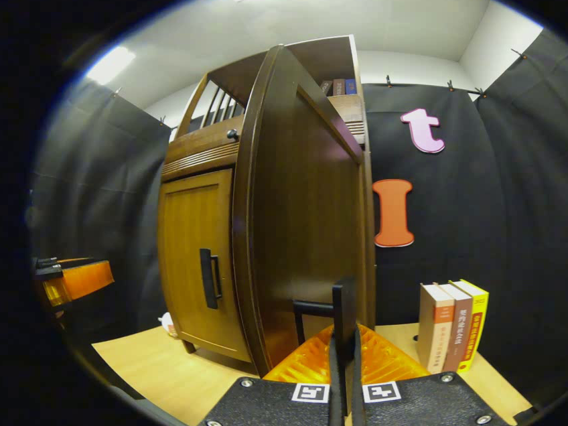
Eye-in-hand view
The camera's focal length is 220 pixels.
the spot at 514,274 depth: 47.7 cm
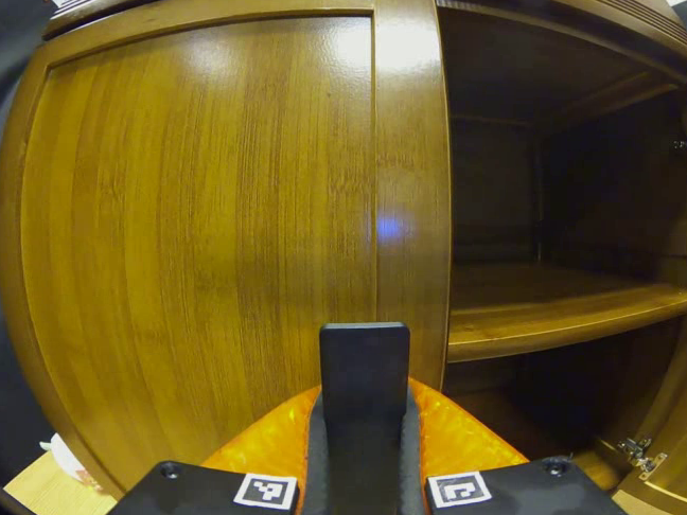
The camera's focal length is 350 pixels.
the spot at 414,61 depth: 13.0 cm
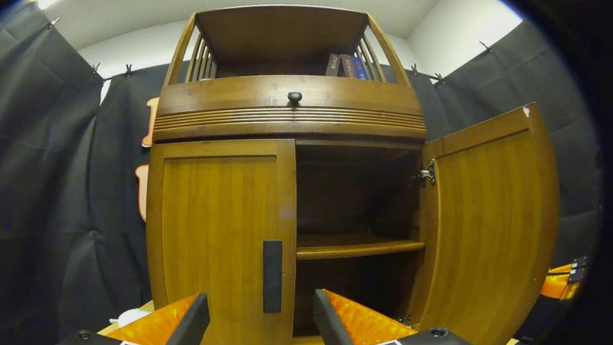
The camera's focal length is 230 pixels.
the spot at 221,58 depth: 79.6 cm
